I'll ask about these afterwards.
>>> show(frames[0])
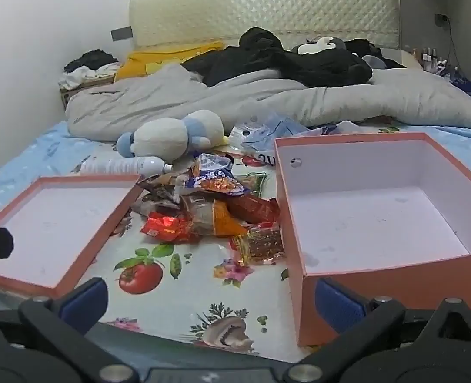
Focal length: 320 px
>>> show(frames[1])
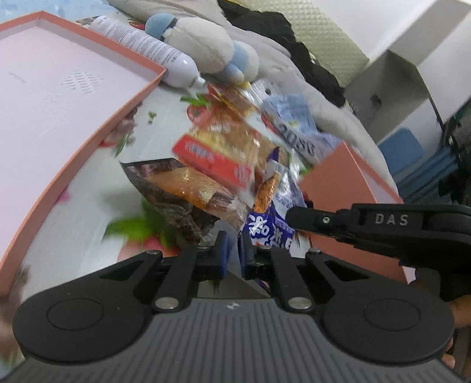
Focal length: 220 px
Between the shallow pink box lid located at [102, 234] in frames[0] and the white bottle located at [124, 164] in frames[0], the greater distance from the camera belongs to the white bottle.
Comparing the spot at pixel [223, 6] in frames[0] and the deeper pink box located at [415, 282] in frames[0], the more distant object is the spot at pixel [223, 6] in frames[0].
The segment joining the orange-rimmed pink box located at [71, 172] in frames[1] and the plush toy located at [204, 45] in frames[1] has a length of 0.301 m.
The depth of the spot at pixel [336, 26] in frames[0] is 1.860 m.
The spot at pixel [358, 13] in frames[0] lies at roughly 1.792 m from the camera.
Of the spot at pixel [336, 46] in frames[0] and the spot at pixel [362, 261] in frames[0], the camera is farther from the spot at pixel [336, 46] in frames[0].
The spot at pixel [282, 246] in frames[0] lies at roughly 0.492 m from the camera.
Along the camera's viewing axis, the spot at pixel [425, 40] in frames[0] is 1.815 m out.
